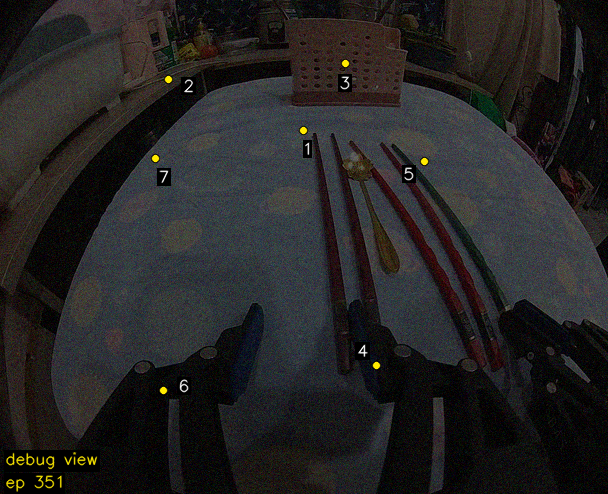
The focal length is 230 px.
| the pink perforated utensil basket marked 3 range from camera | 10 inches |
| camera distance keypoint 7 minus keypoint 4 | 7 inches |
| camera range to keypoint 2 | 14 inches |
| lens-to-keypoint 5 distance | 9 inches |
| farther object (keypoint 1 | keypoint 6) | keypoint 1 |
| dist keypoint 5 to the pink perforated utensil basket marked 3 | 8 inches |
